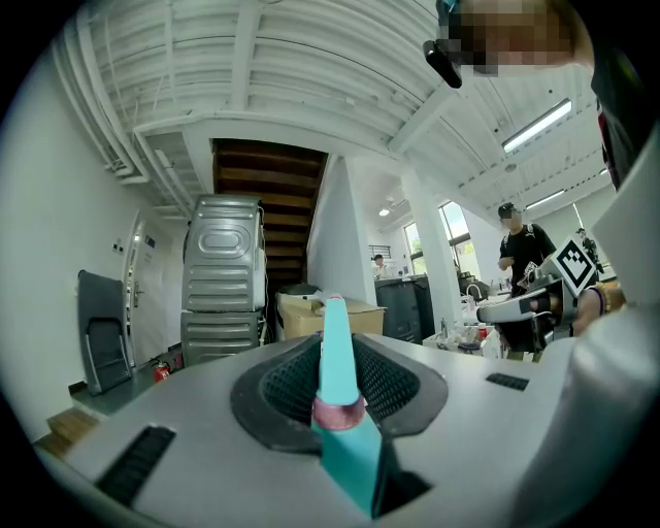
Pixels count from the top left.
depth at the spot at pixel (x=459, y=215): 10.8 ft
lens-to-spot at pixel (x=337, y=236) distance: 5.5 ft
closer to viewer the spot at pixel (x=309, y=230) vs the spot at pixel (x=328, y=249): the spot at pixel (x=328, y=249)
